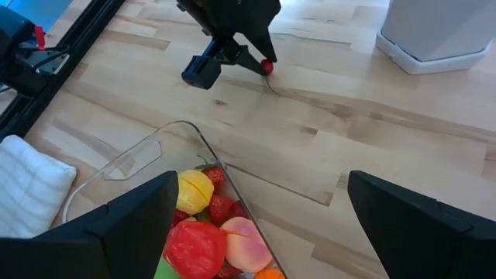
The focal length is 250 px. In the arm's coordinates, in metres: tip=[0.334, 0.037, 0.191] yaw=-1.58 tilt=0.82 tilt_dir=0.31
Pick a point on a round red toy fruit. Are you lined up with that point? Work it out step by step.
Round red toy fruit: at (195, 249)
Where the gripper would land if lowered straight down: (313, 221)
Error right in the image ≈ -0.103 m
Error up in the image ≈ -0.028 m
Image right, in the arm's axes = (cos(yaw), sin(yaw)) = (cos(-1.58), sin(-1.58)) = (-0.009, -1.000)
Image up, in the arm's axes = (-sin(yaw), cos(yaw)) = (1.000, -0.009)
Move = error right × image right + error up × image up = -0.103 × (-0.009, -1.000) + (-0.028) × (1.000, -0.009) = (-0.027, 0.103) m
Target = tip + move = (0.334, 0.037) + (-0.027, 0.103) = (0.307, 0.140) m
Length of the move = √((-0.027)² + 0.103²) = 0.106 m
Lined up (within 0.02 m)? 0.106 ≥ 0.02, so no
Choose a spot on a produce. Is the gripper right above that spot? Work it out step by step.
Produce: at (195, 183)
Where the gripper would land if lowered straight down: (313, 221)
Error right in the image ≈ -0.117 m
Error up in the image ≈ 0.039 m
Image right, in the arm's axes = (cos(yaw), sin(yaw)) = (cos(-1.58), sin(-1.58)) = (-0.009, -1.000)
Image up, in the arm's axes = (-sin(yaw), cos(yaw)) = (1.000, -0.009)
Move = error right × image right + error up × image up = -0.117 × (-0.009, -1.000) + 0.039 × (1.000, -0.009) = (0.040, 0.117) m
Target = tip + move = (0.334, 0.037) + (0.040, 0.117) = (0.374, 0.154) m
Length of the move = √(0.040² + 0.117²) = 0.124 m
Lined up (within 0.02 m)? 0.124 ≥ 0.02, so no
